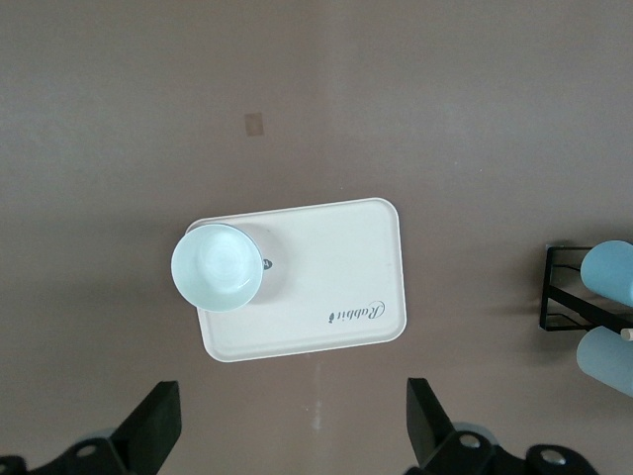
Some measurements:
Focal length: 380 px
Q: please estimate depth for the point at column 436, row 442
A: I'd estimate 11.3 centimetres.
Q: Length of the straight line joining the point at column 219, row 171 and the point at column 577, row 108?
A: roughly 51.4 centimetres
Q: Estimate depth: the point at column 232, row 230.
A: About 50.1 centimetres from the camera.
Q: please estimate depth for the point at column 135, row 441
A: Approximately 11.5 centimetres.
Q: What distance separates the point at column 219, row 171 from the camera?
A: About 53.8 centimetres.
